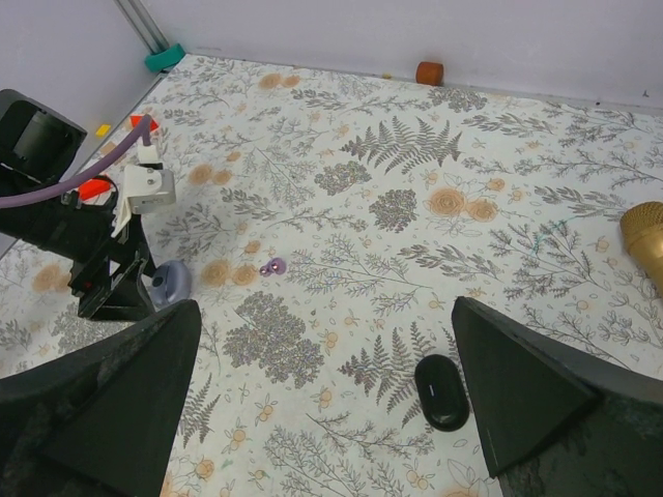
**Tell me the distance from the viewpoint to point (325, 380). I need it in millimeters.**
441 mm

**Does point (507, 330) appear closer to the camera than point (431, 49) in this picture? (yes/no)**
yes

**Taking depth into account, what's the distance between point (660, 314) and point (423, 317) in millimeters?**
205 mm

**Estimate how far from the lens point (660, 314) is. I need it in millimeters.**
389 mm

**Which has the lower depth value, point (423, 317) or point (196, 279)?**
point (423, 317)

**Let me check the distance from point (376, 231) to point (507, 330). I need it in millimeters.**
412 mm

